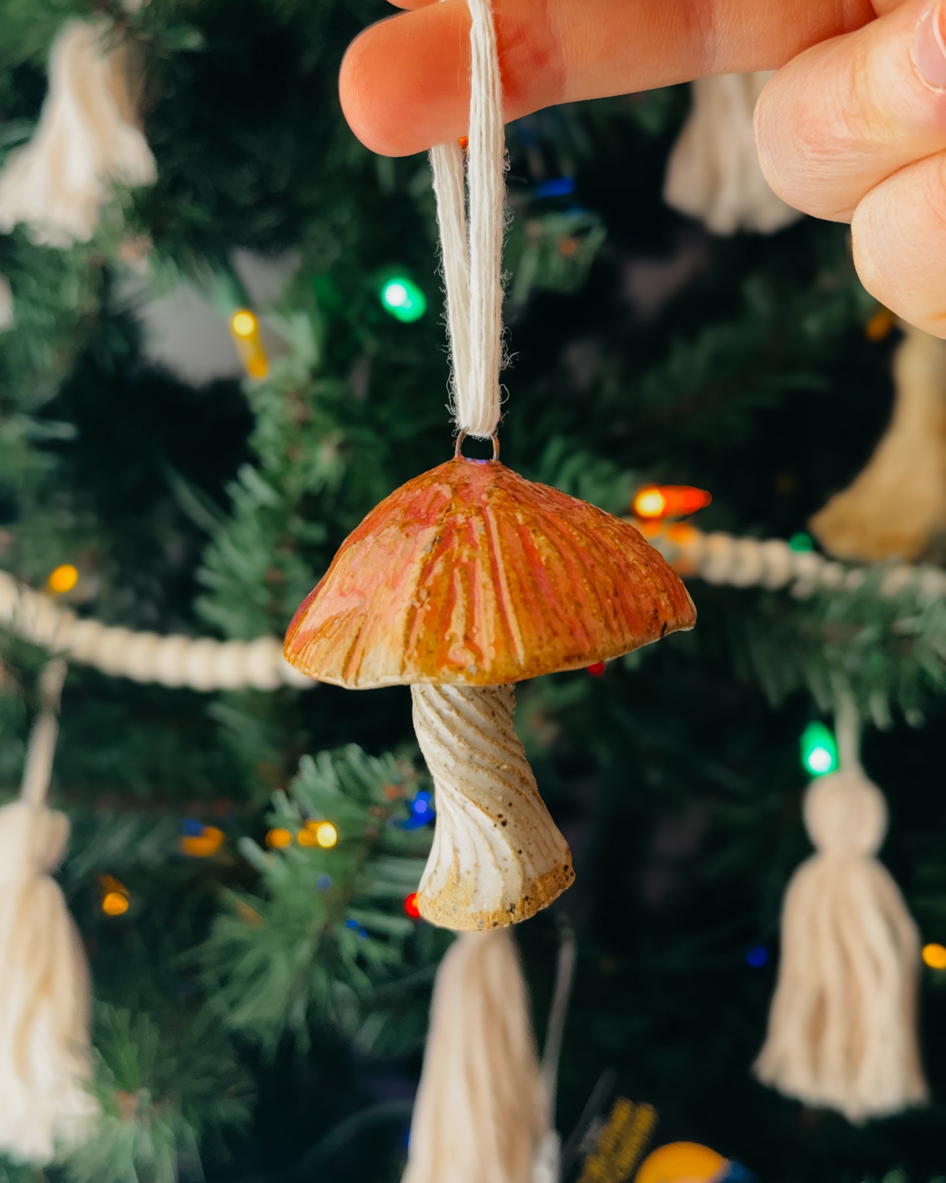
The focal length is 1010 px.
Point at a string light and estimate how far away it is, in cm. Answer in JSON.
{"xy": [670, 501], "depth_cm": 21.3}
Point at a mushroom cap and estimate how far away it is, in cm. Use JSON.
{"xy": [484, 584], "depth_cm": 12.5}
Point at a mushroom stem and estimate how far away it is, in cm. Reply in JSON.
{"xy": [484, 814], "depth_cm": 13.9}
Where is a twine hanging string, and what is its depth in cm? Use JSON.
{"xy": [44, 736], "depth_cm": 21.3}
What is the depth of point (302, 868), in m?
0.194
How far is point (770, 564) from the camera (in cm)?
21.8
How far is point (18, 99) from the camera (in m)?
0.227
